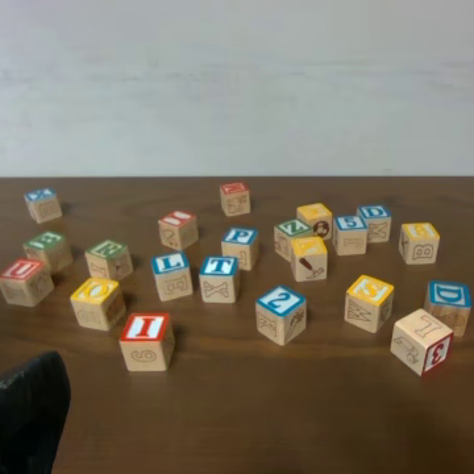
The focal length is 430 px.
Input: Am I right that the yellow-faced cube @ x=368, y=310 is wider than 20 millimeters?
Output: Yes.
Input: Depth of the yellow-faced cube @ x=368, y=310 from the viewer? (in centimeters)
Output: About 34.0 centimeters from the camera.
